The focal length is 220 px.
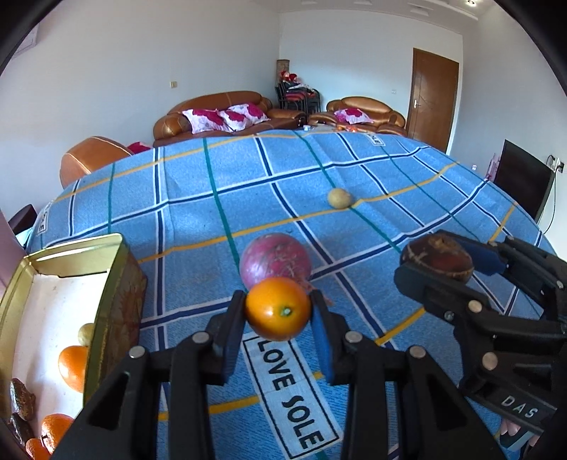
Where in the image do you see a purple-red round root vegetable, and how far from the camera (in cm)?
[275, 260], 13.8 cm

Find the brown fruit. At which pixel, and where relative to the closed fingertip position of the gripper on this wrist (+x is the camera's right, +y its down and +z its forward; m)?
(438, 257), offset (0.084, -0.027, -0.041)

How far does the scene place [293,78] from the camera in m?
3.164

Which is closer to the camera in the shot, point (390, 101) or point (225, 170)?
point (225, 170)

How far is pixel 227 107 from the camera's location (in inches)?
95.35

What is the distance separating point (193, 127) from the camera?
6.358 feet

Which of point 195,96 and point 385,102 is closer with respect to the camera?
point 195,96

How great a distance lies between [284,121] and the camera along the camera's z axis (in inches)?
106.84

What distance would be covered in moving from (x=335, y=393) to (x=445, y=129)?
4.544 meters

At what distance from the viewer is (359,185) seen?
299 millimetres

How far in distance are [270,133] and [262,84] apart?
12.935 ft

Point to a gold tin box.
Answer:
[117,283]

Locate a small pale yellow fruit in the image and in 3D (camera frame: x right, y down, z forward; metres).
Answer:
(339, 198), at (0.077, -0.054, 0.256)

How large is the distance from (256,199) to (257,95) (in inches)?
137.14

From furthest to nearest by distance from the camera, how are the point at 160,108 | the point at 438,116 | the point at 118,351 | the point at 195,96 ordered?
the point at 438,116, the point at 195,96, the point at 160,108, the point at 118,351

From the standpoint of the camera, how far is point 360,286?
0.173 m

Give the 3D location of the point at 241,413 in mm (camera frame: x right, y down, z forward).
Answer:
(-22, 104, 100)

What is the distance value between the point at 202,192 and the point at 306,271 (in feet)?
0.616

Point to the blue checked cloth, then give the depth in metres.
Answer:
(198,226), 0.231 metres

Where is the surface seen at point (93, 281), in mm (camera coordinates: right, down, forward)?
(-194, 42, 164)

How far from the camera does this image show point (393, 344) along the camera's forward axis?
130mm

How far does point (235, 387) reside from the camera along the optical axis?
0.112 meters
